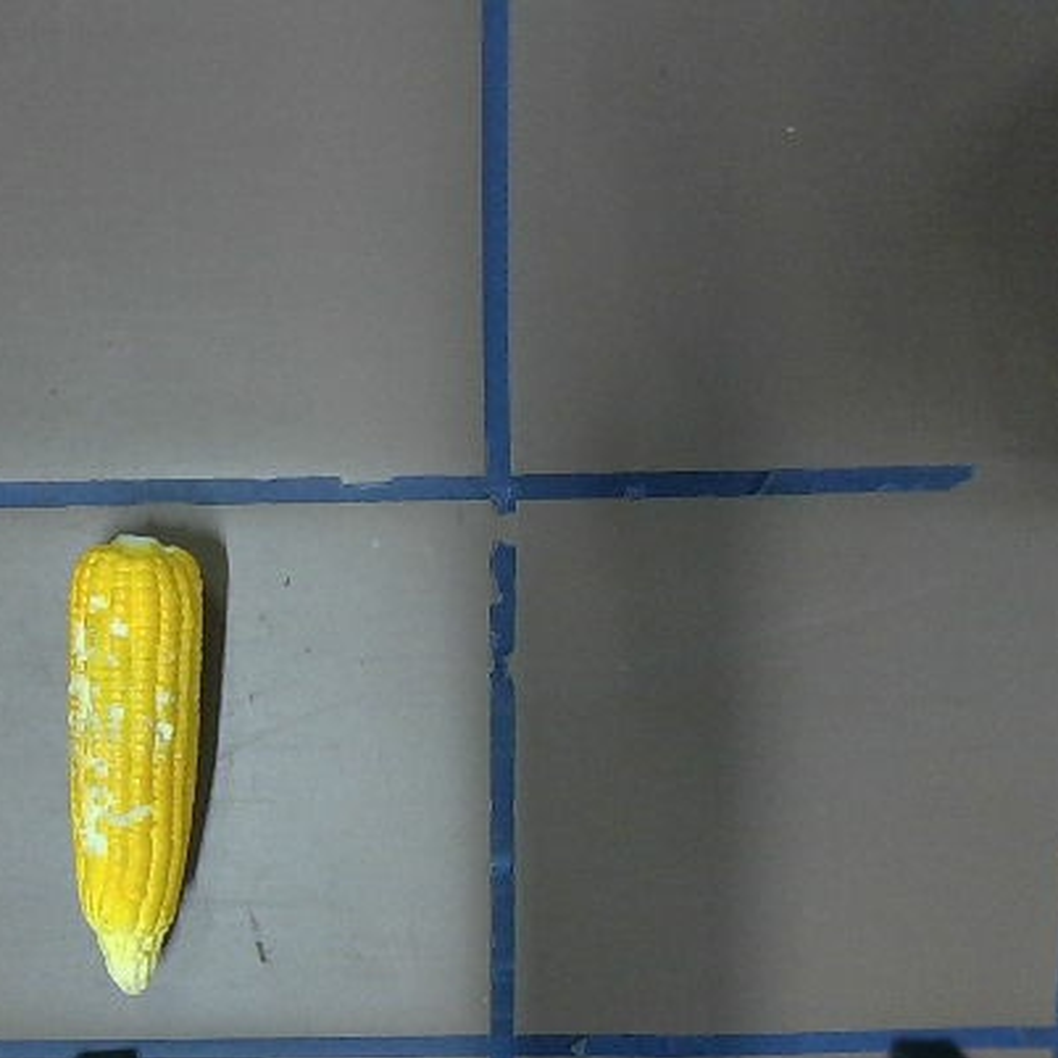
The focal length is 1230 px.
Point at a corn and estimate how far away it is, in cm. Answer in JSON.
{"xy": [135, 593], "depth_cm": 44.3}
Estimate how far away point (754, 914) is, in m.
0.507
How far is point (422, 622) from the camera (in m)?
0.484
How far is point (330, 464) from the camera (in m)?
0.472
